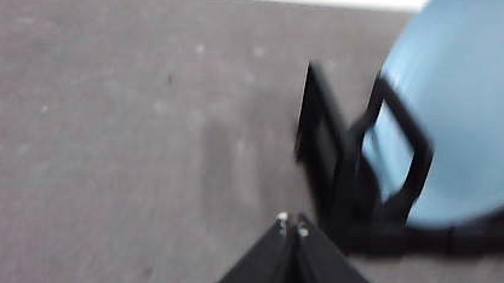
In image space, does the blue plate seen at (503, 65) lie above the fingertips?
yes
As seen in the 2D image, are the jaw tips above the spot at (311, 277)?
yes
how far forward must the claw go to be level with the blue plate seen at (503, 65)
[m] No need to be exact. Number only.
0.25
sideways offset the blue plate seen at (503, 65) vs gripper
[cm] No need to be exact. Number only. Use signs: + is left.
-14
